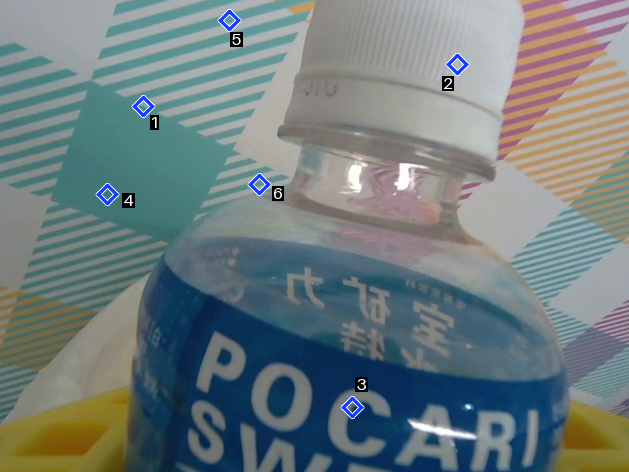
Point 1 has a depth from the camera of 23.8 centimeters.
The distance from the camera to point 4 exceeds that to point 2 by 19.8 centimeters.
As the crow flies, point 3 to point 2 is 5.6 centimeters.
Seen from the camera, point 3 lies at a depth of 4.7 centimeters.
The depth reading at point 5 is 22.0 centimeters.
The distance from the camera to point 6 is 28.1 centimeters.
